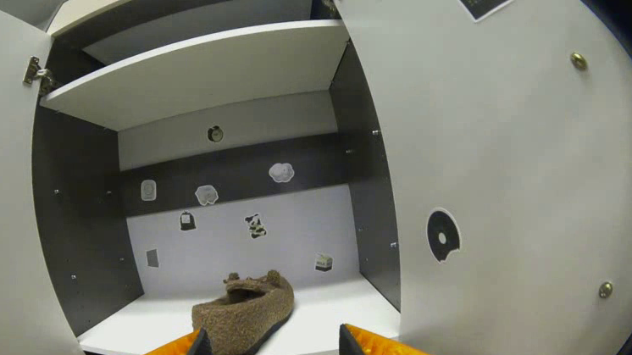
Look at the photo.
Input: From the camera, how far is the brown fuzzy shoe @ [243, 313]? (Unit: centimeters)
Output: Estimated at 26.6 centimeters.
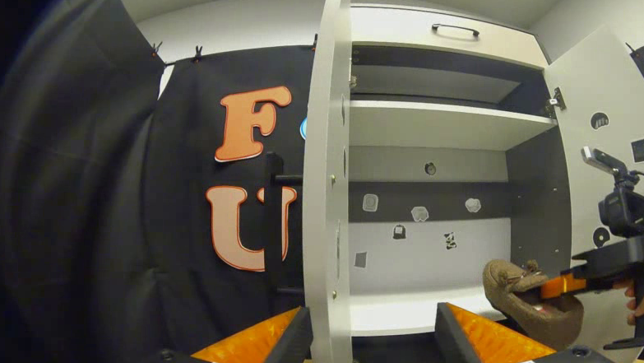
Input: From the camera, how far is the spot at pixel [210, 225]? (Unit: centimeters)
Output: Estimated at 94.8 centimeters.
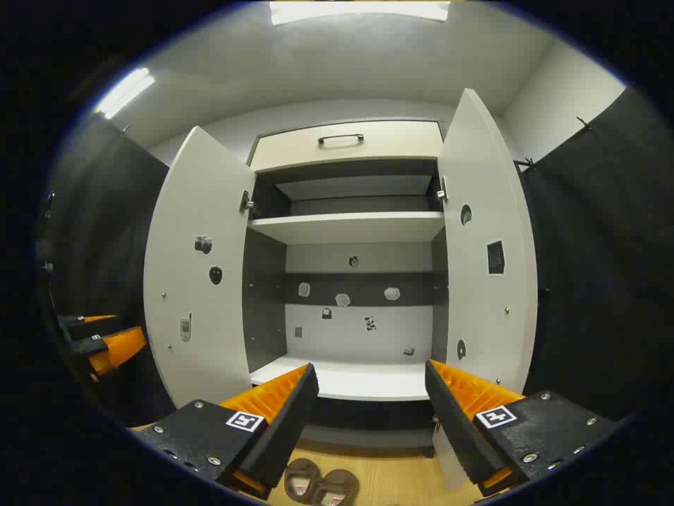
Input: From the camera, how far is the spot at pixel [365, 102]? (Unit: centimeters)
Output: Estimated at 165.7 centimeters.
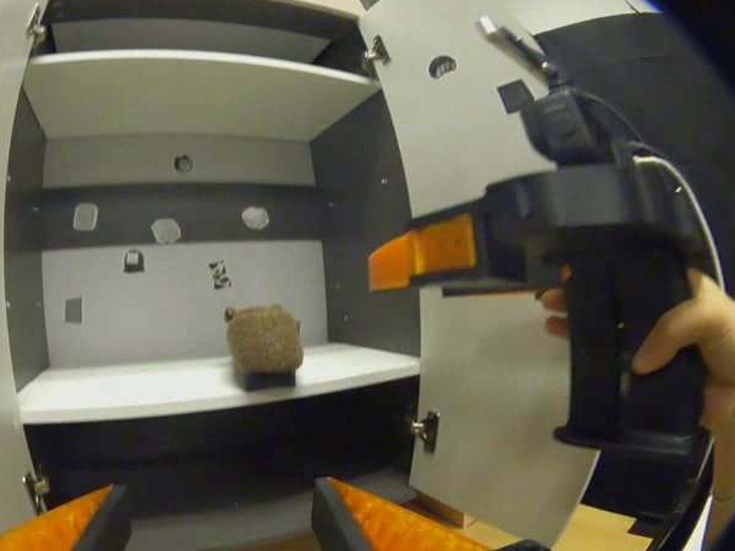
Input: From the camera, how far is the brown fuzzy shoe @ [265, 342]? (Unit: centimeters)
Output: Estimated at 39.6 centimeters.
